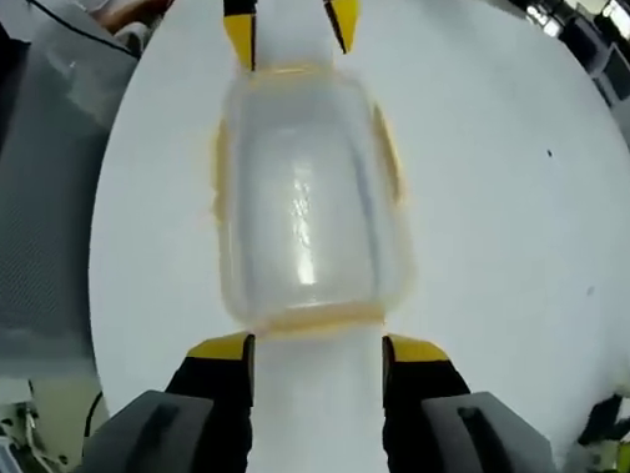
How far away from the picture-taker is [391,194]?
0.22 metres

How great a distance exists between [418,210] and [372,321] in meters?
0.10

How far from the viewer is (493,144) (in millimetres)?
243

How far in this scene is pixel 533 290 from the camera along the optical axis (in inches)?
8.06

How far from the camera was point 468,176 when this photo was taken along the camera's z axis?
0.23 metres

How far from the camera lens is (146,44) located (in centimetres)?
46.1

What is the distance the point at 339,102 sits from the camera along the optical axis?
244mm

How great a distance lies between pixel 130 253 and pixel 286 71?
25.2 cm

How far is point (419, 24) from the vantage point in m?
0.30

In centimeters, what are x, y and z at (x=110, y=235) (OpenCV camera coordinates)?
(-20.4, 0.2, 20.7)

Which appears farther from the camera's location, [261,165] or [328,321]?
[261,165]

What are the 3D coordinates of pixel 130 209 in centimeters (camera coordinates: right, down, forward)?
(-18.1, -2.4, 21.3)

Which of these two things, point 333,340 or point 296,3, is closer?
point 333,340

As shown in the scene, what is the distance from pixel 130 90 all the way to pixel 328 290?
0.35m

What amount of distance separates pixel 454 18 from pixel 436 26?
0.309ft

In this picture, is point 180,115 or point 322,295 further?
point 180,115

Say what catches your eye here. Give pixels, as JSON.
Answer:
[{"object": "chair", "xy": [29, 205]}]

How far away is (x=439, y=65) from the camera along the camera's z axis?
0.887 ft
